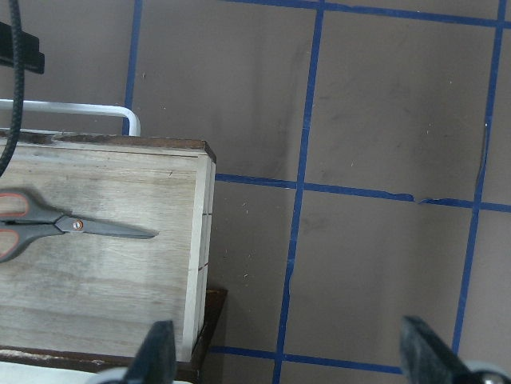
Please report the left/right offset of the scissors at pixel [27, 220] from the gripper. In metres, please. About 0.254 m left.
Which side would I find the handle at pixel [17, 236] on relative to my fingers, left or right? Looks like left.
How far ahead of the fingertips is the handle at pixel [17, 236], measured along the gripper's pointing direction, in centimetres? Approximately 22.8 cm.
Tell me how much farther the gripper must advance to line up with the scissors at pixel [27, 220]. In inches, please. Around 8.9 in forward.
